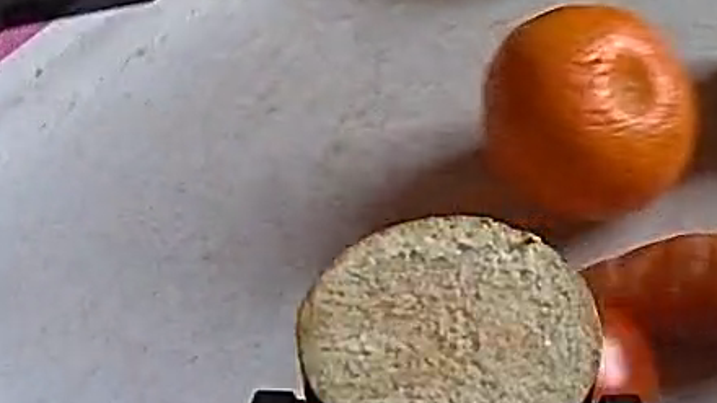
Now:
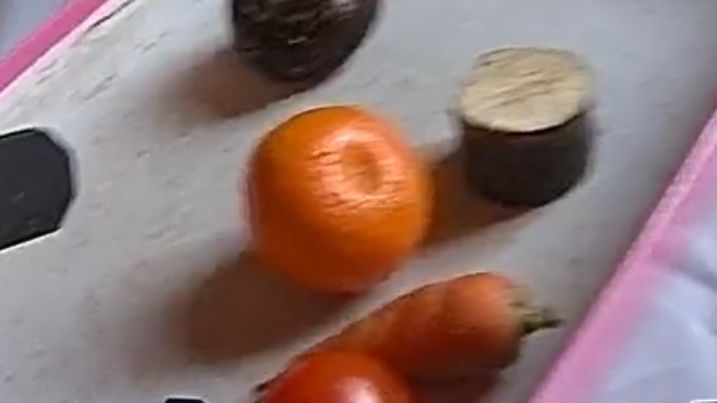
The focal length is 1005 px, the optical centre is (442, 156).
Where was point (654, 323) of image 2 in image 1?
out of view
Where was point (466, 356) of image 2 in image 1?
out of view
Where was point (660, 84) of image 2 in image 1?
out of view
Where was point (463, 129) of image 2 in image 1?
out of view
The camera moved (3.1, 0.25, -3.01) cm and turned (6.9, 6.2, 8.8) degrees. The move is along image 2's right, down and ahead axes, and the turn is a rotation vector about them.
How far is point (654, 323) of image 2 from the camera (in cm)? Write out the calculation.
In image 1: out of view, so can't triangulate
Estimated depth: about 20.6 cm
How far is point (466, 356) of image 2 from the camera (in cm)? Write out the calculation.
In image 1: out of view, so can't triangulate
Estimated depth: about 19.1 cm
